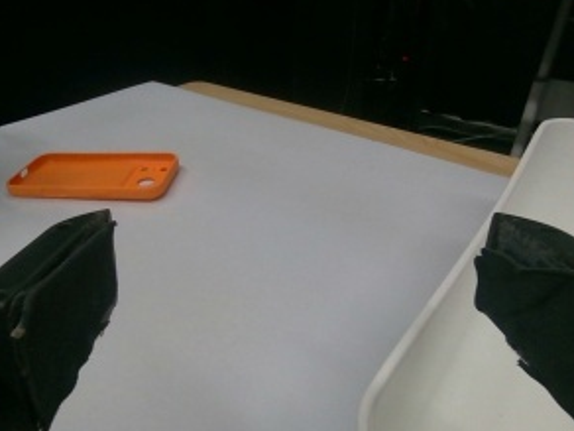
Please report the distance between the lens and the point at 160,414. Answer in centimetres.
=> 20.7 centimetres
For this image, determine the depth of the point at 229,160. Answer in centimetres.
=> 44.3 centimetres
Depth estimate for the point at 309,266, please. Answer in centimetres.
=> 30.3 centimetres
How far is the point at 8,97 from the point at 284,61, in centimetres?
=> 92.2 centimetres
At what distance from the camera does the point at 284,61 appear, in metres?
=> 1.547 metres
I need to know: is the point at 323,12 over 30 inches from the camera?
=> yes
